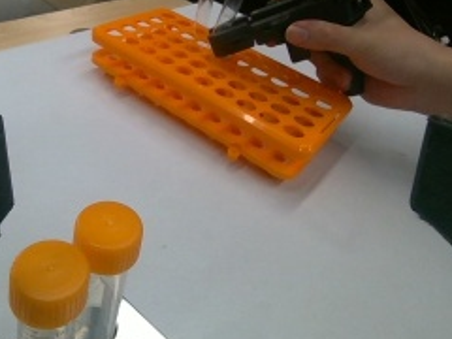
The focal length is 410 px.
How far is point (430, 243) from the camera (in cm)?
32.2
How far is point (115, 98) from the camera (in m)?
0.407
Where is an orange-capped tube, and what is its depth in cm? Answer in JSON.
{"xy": [49, 272], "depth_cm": 10.7}
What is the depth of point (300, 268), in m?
0.282
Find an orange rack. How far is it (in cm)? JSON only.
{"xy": [243, 98], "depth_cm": 35.6}
